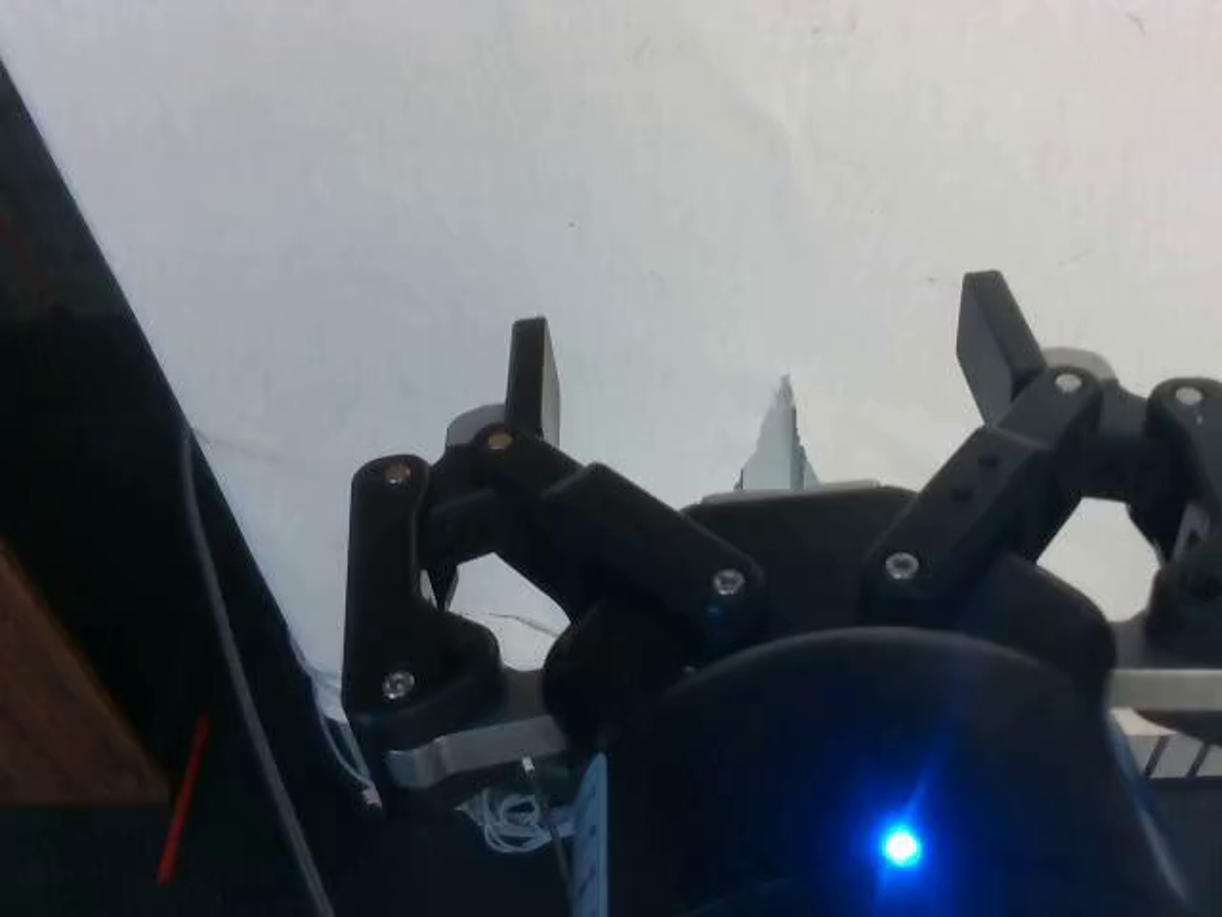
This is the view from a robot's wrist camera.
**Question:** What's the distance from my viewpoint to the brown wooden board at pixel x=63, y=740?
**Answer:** It's 44.8 inches away.

